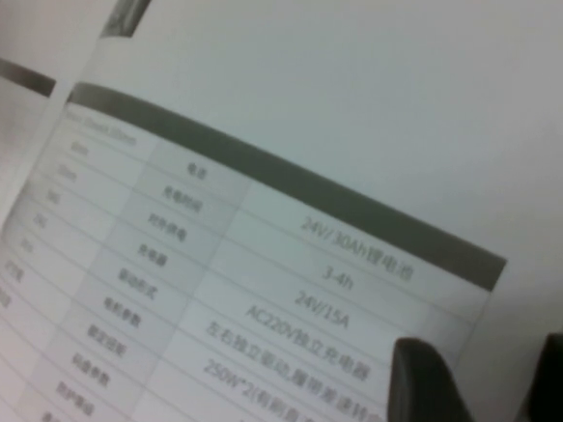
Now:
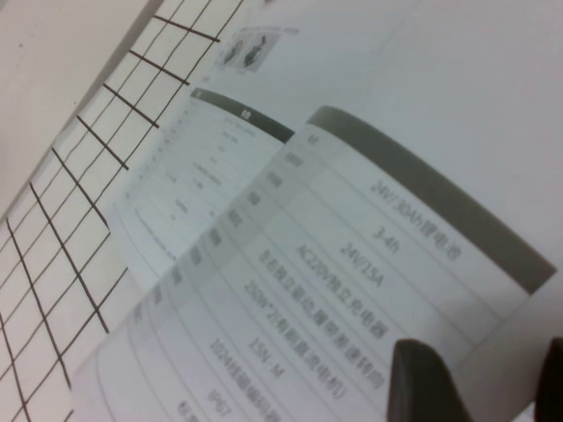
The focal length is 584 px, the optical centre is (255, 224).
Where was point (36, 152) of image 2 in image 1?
out of view
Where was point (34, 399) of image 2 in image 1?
out of view
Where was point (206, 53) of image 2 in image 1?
out of view
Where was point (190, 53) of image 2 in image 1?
out of view
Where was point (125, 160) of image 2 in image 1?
out of view
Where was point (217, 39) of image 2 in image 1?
out of view
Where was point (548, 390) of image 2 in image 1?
on the gripper
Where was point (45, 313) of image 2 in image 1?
out of view
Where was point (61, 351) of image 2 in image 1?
out of view
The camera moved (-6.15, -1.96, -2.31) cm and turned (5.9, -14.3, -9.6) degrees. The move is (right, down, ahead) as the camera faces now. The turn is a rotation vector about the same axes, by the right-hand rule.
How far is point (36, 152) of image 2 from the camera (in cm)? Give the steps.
In image 1: out of view, so can't triangulate
Estimated depth ≈ 63.9 cm
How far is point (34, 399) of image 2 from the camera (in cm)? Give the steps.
In image 1: out of view, so can't triangulate
Estimated depth ≈ 41.9 cm
